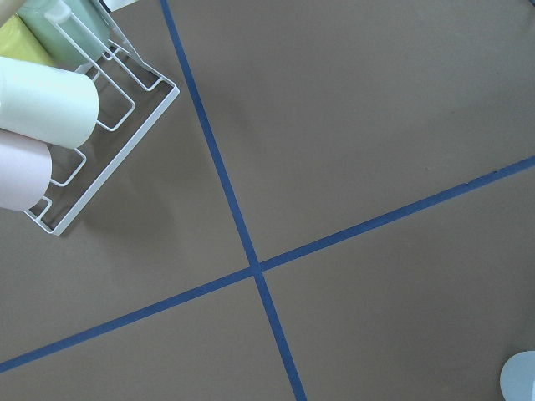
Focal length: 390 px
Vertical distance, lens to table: 15.9 in
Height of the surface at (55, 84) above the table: 4.8 in
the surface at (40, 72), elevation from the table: 5.2 in
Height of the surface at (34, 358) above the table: 0.0 in
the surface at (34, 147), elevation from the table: 3.9 in
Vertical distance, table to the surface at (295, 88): 0.0 in
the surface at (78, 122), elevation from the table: 3.8 in
